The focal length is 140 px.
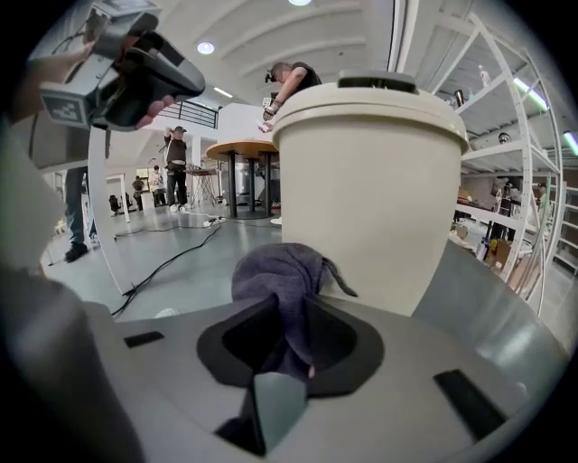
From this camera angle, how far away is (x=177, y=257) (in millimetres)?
580

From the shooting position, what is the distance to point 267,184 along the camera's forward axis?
4.920ft

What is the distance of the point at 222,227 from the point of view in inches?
43.64

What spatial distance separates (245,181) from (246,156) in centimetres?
90.2

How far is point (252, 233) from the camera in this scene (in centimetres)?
97.0

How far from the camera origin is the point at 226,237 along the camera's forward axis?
883mm

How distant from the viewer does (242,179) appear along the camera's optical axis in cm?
236.9

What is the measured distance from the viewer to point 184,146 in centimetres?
201.5

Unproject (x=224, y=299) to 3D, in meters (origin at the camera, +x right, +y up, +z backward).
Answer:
(-0.198, -0.219, -0.361)

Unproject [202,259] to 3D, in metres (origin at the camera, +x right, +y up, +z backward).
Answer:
(-0.415, -0.156, -0.578)

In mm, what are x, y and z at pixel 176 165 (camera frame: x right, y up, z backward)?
(-2037, 1105, -1914)

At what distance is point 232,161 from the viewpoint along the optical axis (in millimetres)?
1335

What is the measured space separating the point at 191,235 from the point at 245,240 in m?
0.47

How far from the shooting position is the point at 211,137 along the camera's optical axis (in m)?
4.43
